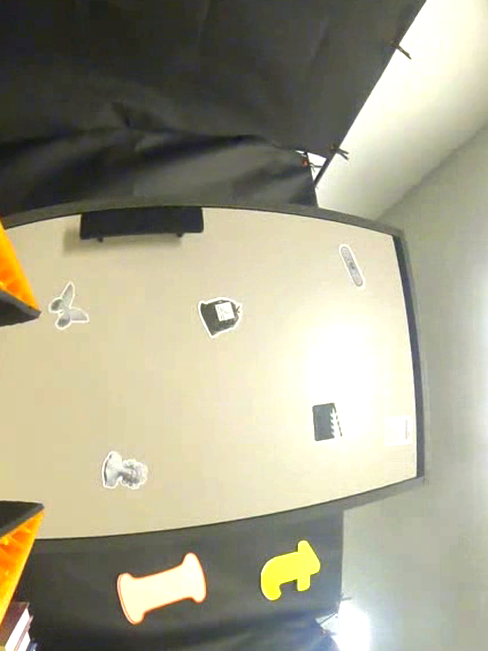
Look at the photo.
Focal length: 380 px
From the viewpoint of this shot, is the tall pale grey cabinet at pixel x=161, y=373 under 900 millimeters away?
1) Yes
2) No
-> 1) Yes
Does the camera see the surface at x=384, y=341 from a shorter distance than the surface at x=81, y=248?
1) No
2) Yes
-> 1) No
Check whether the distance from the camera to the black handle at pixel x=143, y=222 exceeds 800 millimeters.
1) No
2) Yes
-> 1) No
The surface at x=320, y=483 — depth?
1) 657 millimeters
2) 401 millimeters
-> 2) 401 millimeters
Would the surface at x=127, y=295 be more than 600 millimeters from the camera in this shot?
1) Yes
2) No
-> 2) No
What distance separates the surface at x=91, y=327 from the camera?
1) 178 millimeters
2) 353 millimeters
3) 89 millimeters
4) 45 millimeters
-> 2) 353 millimeters
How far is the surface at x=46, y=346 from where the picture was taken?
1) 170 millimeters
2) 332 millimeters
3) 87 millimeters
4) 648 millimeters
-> 2) 332 millimeters
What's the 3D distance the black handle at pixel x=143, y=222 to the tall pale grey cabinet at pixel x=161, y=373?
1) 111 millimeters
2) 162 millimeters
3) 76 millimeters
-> 2) 162 millimeters
